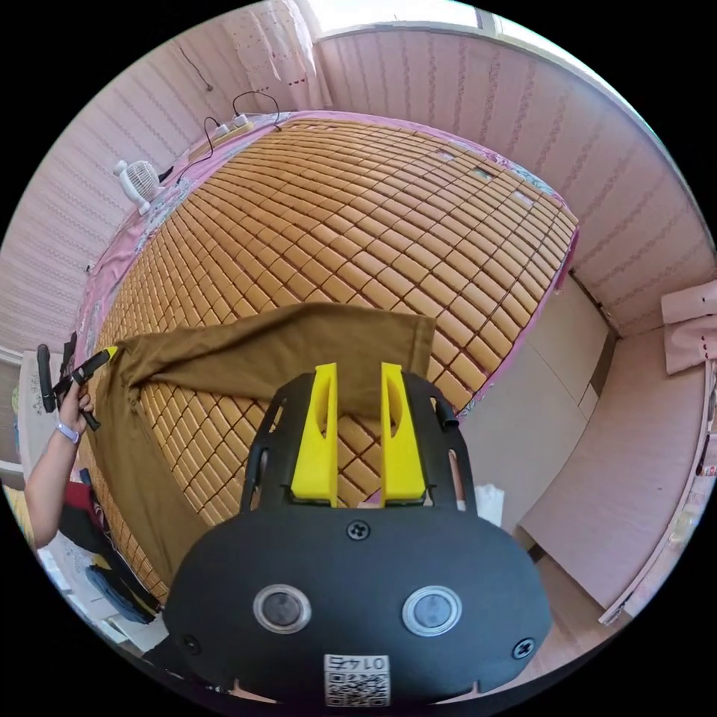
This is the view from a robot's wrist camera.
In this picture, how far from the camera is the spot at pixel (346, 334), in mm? I'd say 202 mm.
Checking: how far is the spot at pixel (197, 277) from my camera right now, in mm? Approximately 261 mm.
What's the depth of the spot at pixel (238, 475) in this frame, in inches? The camera is 7.9 in from the spot at pixel (238, 475).
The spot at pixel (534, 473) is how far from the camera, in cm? That's 57.8 cm.
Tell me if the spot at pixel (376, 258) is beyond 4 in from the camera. Yes
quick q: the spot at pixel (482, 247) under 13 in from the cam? Yes
